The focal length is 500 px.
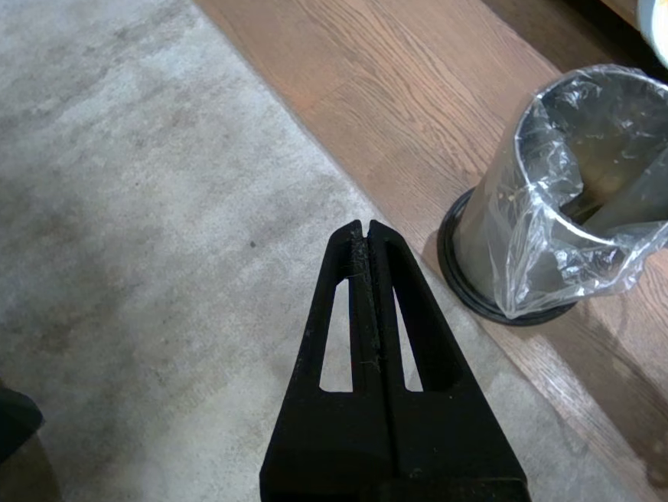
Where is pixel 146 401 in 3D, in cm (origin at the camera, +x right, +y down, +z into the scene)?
(-26.6, 21.4, 68.9)

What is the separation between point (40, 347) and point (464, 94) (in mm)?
797

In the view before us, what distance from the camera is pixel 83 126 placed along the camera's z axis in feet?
2.783

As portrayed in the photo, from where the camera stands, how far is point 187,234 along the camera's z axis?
778 mm

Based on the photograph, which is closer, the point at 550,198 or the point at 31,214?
the point at 550,198

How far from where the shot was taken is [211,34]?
921mm

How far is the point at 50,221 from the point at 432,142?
2.096 ft

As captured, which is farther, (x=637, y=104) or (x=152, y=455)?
(x=152, y=455)

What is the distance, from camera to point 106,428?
677mm

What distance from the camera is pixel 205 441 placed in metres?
0.672

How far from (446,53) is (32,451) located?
92.1 centimetres

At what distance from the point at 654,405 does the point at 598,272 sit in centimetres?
41.7

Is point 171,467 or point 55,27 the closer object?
point 171,467

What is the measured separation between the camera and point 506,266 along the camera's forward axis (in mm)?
472

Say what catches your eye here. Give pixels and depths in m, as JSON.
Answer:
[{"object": "rug", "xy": [63, 173], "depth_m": 0.816}]

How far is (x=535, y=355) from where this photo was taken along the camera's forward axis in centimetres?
72.1

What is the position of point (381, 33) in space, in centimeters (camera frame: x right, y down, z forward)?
(8.6, -40.0, 93.0)

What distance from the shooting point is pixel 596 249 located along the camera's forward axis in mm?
434
